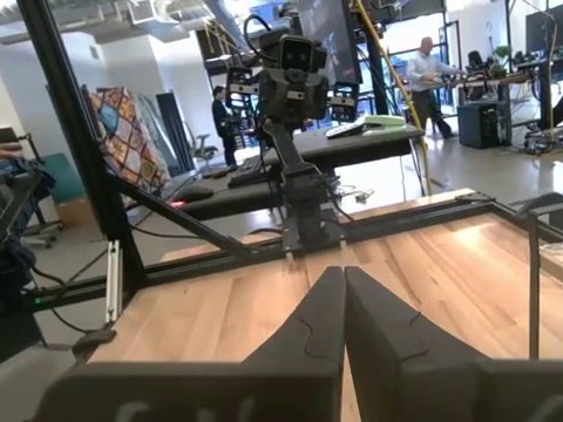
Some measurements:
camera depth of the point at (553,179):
309 cm
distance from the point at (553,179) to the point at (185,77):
460 cm
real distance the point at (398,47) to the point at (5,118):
470 cm
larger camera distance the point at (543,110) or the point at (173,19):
the point at (173,19)
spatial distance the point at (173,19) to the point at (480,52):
410 cm
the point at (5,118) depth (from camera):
425 cm
